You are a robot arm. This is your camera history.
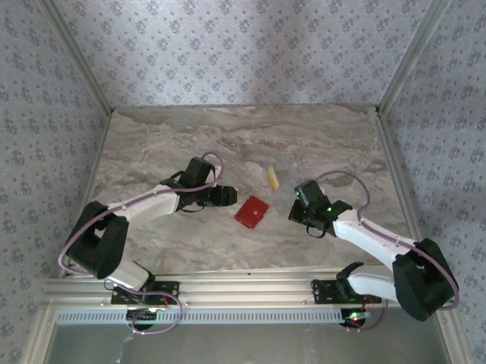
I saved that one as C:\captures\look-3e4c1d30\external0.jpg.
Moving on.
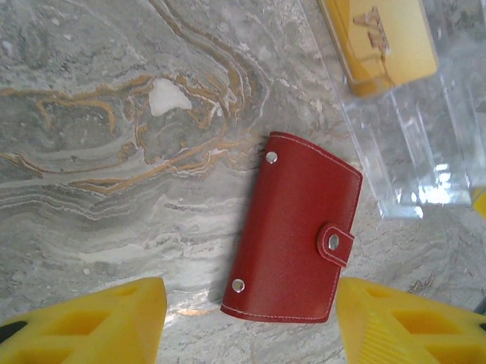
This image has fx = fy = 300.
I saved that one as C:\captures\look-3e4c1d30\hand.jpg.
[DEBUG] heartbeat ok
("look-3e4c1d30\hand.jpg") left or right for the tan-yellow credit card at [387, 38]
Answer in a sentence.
Aligning the TCP with the tan-yellow credit card at [387, 38] requires a shift to the right.
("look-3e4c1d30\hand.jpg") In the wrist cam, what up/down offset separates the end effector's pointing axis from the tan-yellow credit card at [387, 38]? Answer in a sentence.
In the gripper frame, the vertical correction needed to align with the tan-yellow credit card at [387, 38] is 7 centimeters up.
